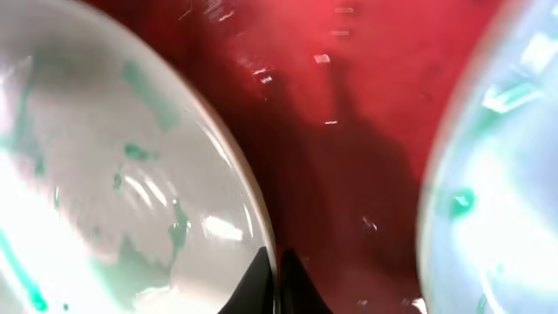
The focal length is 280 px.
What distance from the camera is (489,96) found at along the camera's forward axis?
0.231 feet

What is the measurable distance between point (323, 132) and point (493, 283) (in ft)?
0.213

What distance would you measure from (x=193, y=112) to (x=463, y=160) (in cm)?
8.3

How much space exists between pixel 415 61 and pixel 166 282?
4.87 inches

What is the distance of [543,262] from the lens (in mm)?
74

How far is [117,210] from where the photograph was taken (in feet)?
0.380

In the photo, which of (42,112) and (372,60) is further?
(42,112)

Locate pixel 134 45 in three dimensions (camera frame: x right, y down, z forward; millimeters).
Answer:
(-48, -37, 95)

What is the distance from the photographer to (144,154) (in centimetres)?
10.4

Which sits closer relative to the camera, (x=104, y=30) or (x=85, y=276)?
(x=104, y=30)

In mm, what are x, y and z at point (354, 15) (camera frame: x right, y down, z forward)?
(21, -38, 77)

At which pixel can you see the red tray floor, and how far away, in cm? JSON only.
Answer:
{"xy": [350, 104], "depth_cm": 8.4}

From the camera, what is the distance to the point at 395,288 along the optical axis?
3.78 inches

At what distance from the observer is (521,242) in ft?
0.244

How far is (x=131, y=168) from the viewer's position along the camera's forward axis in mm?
108

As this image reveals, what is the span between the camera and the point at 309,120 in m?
0.089

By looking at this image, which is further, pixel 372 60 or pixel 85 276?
pixel 85 276

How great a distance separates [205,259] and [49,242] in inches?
3.42
